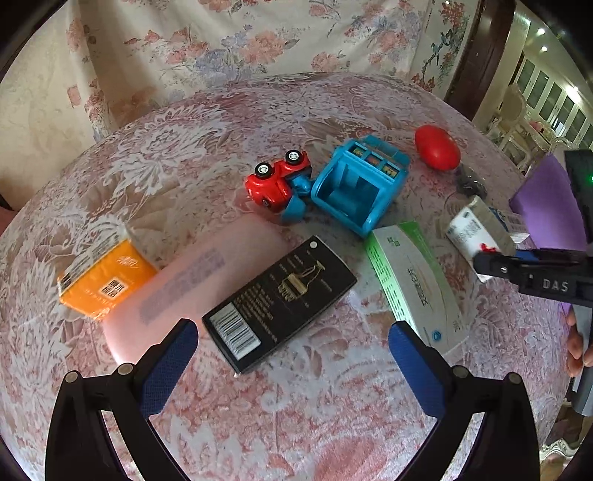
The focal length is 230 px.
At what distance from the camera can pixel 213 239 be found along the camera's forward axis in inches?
5.54

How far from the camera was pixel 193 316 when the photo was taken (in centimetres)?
12.0

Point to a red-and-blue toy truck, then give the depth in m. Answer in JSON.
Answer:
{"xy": [326, 181], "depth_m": 0.163}

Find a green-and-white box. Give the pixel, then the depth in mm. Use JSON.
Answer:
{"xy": [419, 285], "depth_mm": 141}

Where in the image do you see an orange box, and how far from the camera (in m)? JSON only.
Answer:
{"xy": [108, 281], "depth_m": 0.117}

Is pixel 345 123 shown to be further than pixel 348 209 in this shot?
Yes

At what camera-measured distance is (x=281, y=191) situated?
16.6 centimetres

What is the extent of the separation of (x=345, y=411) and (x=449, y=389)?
88 millimetres

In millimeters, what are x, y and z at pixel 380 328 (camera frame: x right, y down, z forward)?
(61, 50, 144)

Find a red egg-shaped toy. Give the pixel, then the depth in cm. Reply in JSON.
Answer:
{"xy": [437, 146], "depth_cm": 20.0}

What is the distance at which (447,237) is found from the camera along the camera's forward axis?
0.186 m

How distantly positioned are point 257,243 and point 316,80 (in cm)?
40.5

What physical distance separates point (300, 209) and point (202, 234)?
0.082m

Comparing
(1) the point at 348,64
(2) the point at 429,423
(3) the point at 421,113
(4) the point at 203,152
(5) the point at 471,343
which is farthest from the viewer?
(1) the point at 348,64

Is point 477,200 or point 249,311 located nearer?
point 249,311

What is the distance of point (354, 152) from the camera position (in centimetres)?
15.7

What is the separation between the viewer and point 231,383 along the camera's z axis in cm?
12.7

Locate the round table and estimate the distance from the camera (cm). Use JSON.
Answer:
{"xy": [297, 426], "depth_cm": 11.4}

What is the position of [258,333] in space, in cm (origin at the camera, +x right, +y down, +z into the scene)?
(-1.8, 3.9, 11.0)

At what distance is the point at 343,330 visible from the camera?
144mm

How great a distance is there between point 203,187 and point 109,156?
0.660 feet

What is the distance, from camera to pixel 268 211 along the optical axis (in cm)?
18.7

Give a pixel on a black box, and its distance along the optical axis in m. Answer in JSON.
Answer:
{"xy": [282, 296], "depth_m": 0.119}
